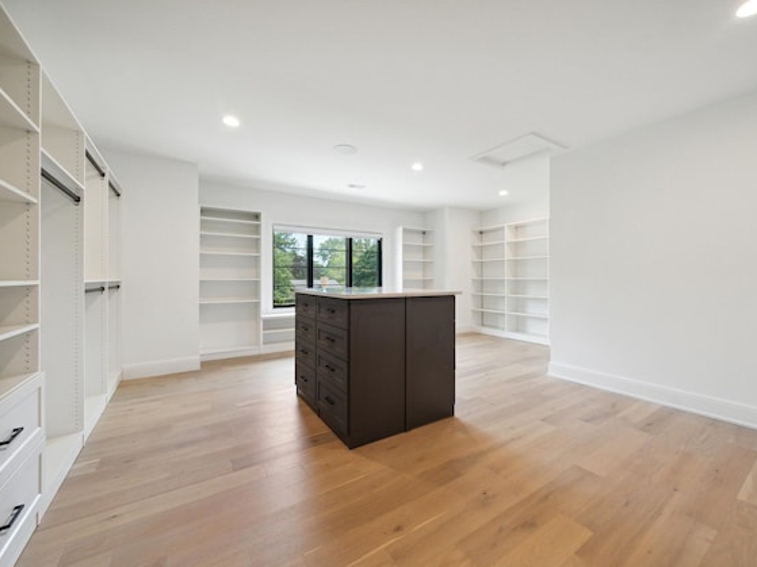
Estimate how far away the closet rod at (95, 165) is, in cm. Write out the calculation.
Edge pixels: (85, 151), (104, 177)
Real size ≈ 26.8 cm
Size in pixels = √((104 − 85)² + (177 − 151)²) = 32 px
Focal length ≈ 320 px
Depth = focal length × real size / size in pixels = 320 × 26.8 / 32 = 268.0 cm
